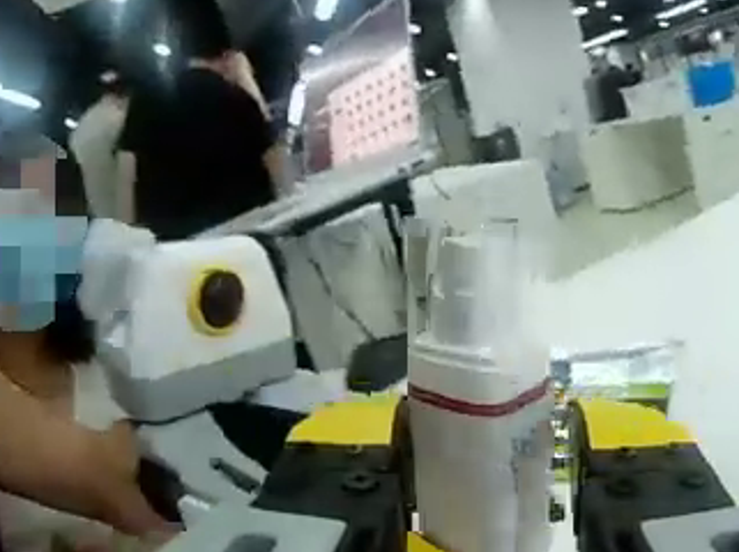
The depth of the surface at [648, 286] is 442 mm.
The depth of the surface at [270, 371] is 204 mm.
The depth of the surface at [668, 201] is 3017 mm.
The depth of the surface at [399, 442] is 99 mm.
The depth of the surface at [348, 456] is 90 mm.
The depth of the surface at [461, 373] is 101 mm.
